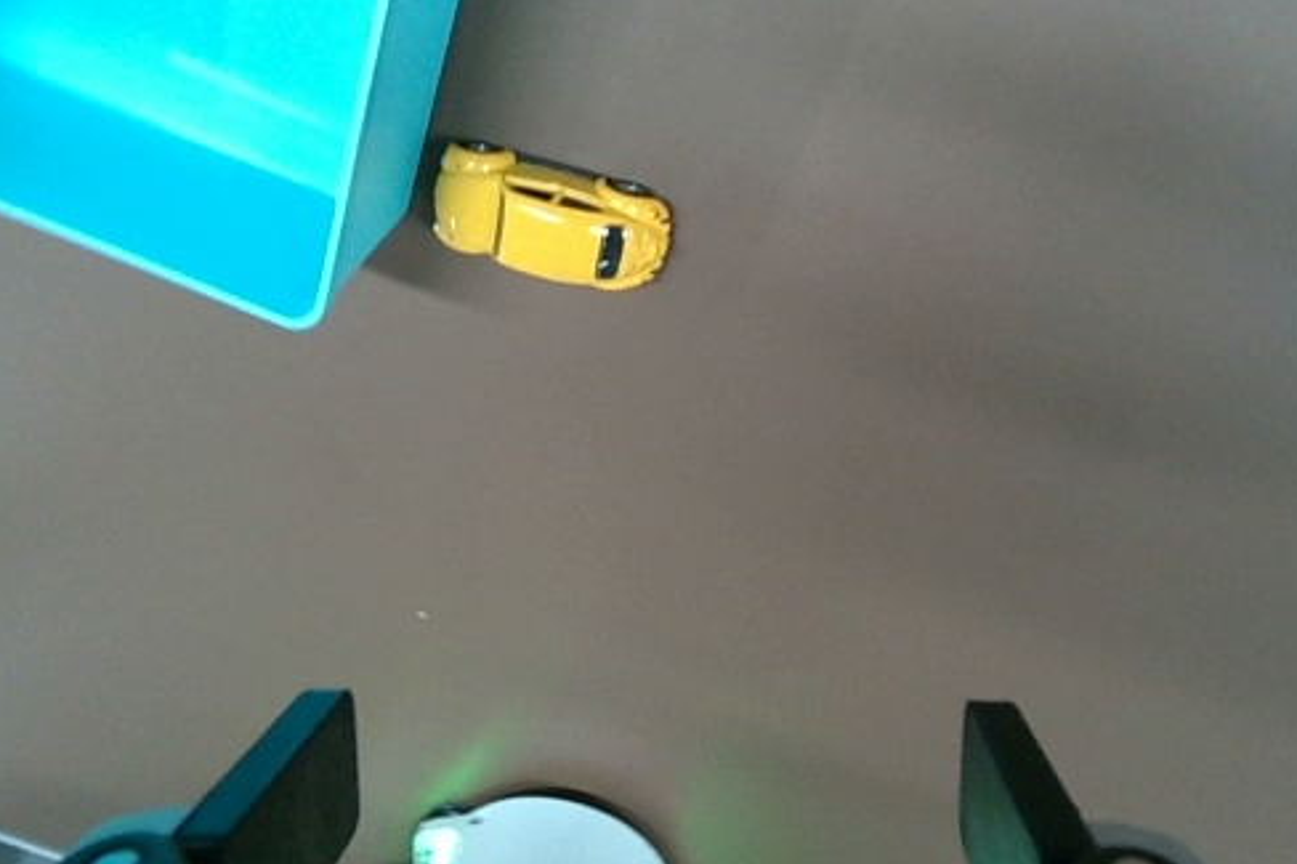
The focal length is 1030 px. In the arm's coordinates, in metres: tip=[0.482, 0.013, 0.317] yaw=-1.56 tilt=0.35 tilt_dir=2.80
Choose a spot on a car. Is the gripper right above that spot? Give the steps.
Car: pixel (559, 224)
Going straight down, the gripper lands at: (791, 213)
Error right in the image ≈ -0.096 m
Error up in the image ≈ 0.003 m
Image right, in the arm's axes = (cos(yaw), sin(yaw)) = (cos(-1.56), sin(-1.56)) = (0.011, -1.000)
Image up, in the arm's axes = (-sin(yaw), cos(yaw)) = (1.000, 0.011)
Move = error right · image right + error up · image up = -0.096 · (0.011, -1.000) + 0.003 · (1.000, 0.011) = (0.002, 0.096) m
Target = tip + move = (0.482, 0.013) + (0.002, 0.096) = (0.484, 0.109) m
Length of the move = √(0.002² + 0.096²) = 0.096 m
Lined up (within 0.02 m)? 0.096 ≥ 0.02, so no
